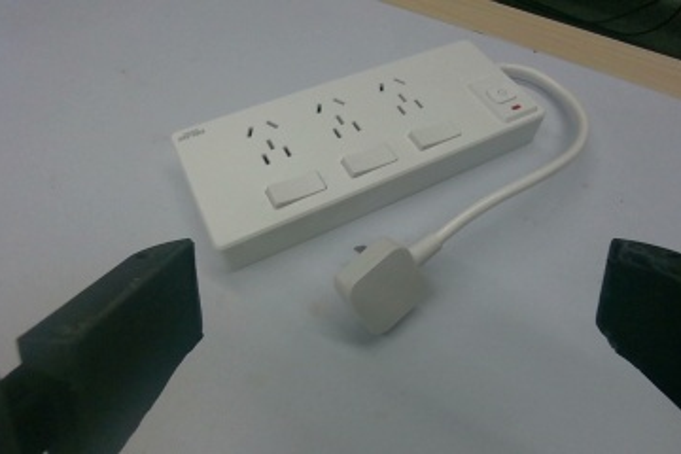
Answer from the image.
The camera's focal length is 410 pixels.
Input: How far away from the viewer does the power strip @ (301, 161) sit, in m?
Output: It's roughly 0.226 m from the lens.
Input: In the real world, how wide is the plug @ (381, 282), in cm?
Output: About 3.4 cm across.
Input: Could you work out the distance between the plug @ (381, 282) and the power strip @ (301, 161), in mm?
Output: About 85 mm.
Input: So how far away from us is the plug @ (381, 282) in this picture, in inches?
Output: Estimated at 7.2 in.
